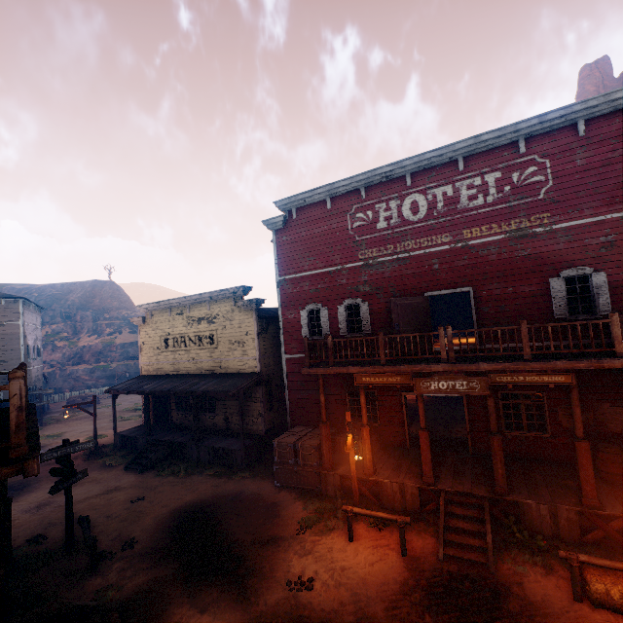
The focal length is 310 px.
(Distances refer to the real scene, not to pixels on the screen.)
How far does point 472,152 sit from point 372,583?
46.6 ft

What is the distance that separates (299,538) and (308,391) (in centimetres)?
654

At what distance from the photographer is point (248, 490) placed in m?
12.6

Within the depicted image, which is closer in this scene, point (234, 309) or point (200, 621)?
point (200, 621)

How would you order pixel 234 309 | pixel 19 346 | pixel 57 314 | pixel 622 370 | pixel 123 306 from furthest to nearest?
pixel 123 306 → pixel 57 314 → pixel 19 346 → pixel 234 309 → pixel 622 370

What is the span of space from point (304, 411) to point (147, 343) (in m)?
12.3

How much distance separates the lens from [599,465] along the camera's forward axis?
926 centimetres

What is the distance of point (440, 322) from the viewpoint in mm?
23531

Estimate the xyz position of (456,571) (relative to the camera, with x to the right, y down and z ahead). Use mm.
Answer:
(3546, 6387, 7641)

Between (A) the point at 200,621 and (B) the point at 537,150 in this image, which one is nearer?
(A) the point at 200,621

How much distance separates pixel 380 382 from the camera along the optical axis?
10312 millimetres

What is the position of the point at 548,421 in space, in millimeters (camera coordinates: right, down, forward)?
(8180, 3813, 10750)

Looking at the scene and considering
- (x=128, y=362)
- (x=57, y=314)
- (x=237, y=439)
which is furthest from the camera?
(x=57, y=314)

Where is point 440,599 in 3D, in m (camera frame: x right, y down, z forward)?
(2.87, 6.40, 6.93)

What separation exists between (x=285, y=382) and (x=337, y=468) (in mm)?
5289

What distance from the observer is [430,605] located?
6789mm

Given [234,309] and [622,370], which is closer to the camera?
[622,370]

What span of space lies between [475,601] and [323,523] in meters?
4.54

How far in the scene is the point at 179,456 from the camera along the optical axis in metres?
16.4

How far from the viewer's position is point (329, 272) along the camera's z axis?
14.8 meters

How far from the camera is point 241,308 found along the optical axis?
55.2ft

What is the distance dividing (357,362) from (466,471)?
16.7ft

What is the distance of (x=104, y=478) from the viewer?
49.2 feet
